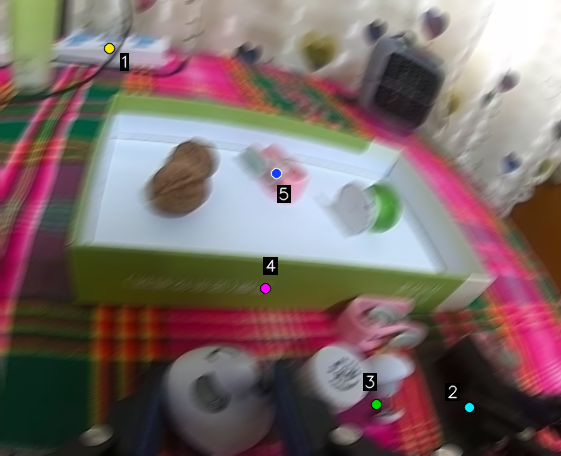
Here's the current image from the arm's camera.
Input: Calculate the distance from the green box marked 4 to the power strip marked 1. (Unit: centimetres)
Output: Roughly 35.1 cm.
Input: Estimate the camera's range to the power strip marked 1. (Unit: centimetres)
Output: It's about 32.3 cm away.
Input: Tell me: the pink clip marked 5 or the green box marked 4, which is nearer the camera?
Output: The green box, I think.
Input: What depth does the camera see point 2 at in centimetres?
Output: The depth is 13.7 cm.
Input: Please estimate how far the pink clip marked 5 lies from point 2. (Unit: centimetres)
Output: 17.6 cm or so.
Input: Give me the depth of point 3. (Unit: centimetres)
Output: The depth is 13.8 cm.
